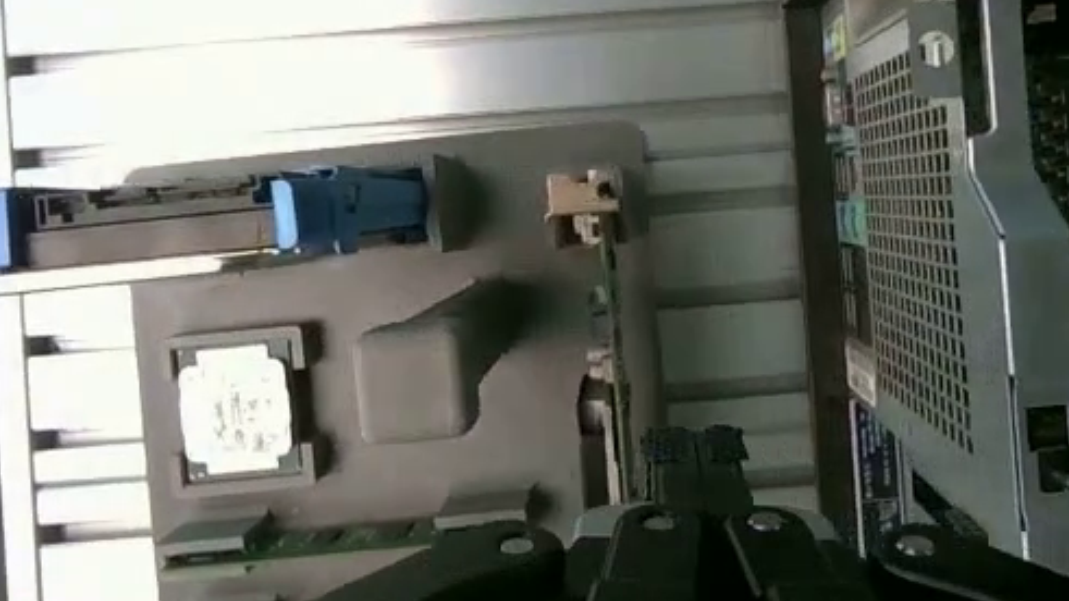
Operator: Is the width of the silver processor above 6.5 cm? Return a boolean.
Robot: False
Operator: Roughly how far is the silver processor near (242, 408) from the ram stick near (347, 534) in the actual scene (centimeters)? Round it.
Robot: 7
